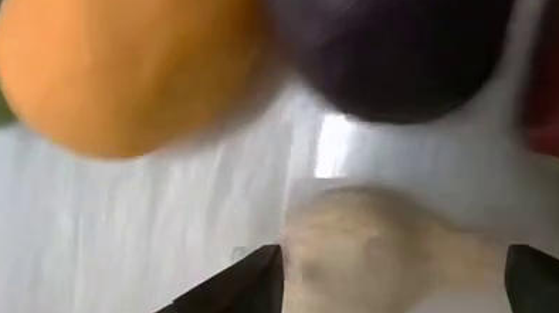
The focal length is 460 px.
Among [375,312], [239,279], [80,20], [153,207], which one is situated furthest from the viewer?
[153,207]

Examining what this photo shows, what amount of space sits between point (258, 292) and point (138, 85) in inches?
2.13

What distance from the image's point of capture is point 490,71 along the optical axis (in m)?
0.10

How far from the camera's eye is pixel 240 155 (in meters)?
0.16

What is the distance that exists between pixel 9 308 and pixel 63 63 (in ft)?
0.40

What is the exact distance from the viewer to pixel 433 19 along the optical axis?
86 millimetres

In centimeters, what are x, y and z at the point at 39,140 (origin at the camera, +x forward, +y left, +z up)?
(18.0, 8.5, 0.5)

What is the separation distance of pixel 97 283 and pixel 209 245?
47 mm

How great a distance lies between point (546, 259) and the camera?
0.282 feet

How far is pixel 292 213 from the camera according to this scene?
0.15 meters

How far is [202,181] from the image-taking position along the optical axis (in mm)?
161

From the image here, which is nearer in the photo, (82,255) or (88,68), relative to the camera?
(88,68)

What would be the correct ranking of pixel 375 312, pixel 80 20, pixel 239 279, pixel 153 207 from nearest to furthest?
1. pixel 239 279
2. pixel 80 20
3. pixel 375 312
4. pixel 153 207

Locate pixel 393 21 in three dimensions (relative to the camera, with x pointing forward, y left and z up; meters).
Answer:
(0.086, -0.022, 0.025)

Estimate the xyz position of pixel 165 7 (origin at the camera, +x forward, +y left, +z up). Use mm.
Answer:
(104, 23, 31)

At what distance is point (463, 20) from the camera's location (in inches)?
3.42

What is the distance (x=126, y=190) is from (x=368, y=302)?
0.09 metres

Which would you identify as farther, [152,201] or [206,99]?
[152,201]

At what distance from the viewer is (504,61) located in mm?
128

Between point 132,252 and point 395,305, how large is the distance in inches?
3.72

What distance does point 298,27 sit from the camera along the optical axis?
96 millimetres

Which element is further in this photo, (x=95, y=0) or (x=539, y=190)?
(x=539, y=190)

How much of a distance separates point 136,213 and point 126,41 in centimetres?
7.9
